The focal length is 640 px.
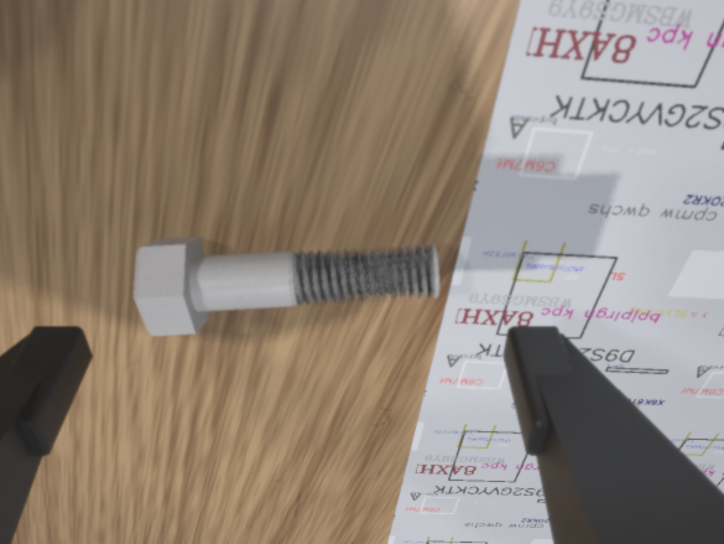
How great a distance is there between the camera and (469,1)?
0.090 metres

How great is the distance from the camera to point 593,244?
4.70 inches

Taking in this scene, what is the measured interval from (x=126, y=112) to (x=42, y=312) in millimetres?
51

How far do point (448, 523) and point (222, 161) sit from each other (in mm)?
132

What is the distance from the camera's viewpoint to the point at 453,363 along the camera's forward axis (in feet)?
0.462

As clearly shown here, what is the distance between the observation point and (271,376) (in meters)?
0.143

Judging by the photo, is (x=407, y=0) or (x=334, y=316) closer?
(x=407, y=0)

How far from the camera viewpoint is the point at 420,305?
129mm

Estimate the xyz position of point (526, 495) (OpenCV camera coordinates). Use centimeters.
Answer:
(4.6, 6.2, 17.8)

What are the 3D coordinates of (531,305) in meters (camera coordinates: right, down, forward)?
(0.034, 0.007, 0.130)

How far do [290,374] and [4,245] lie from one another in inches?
2.44

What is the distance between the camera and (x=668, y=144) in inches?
4.16

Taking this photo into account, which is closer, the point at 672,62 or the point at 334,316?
the point at 672,62

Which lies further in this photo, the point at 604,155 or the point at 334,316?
the point at 334,316

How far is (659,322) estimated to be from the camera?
134mm

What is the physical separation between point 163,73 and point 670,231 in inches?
3.60

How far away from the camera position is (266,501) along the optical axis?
7.01 inches
